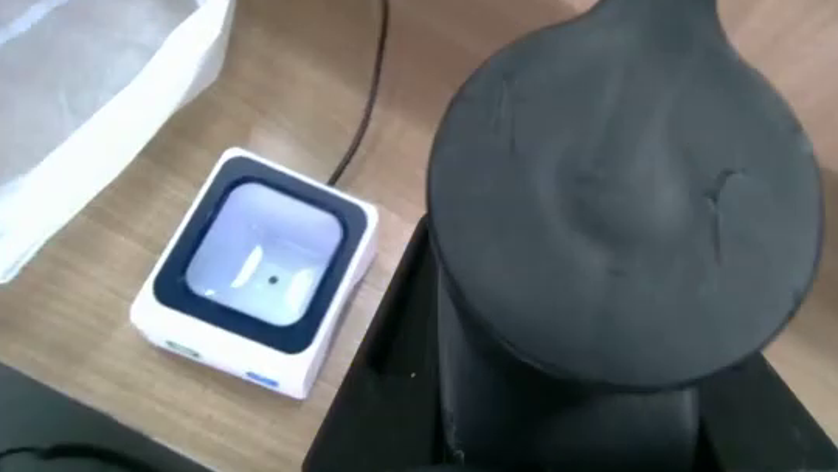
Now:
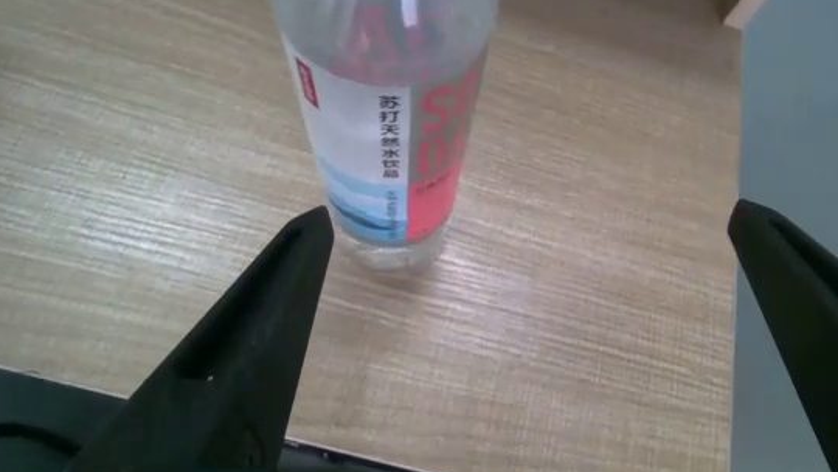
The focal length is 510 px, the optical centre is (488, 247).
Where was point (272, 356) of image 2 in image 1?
on the gripper
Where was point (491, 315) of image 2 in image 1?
out of view
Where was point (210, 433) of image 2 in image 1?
on the gripper
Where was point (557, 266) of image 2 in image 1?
out of view
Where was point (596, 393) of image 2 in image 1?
out of view
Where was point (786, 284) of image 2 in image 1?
on the gripper
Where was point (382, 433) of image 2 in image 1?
out of view
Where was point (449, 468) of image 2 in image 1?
out of view
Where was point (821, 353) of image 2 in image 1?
on the gripper
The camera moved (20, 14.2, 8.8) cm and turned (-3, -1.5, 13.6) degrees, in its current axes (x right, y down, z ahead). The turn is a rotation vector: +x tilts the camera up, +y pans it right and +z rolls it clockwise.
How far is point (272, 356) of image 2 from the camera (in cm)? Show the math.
Match in image 1: it moves with the camera, so can't triangulate
Depth by eye ≈ 8.5 cm
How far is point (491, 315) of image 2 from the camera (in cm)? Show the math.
Match in image 1: out of view, so can't triangulate
Depth by eye ≈ 26.7 cm
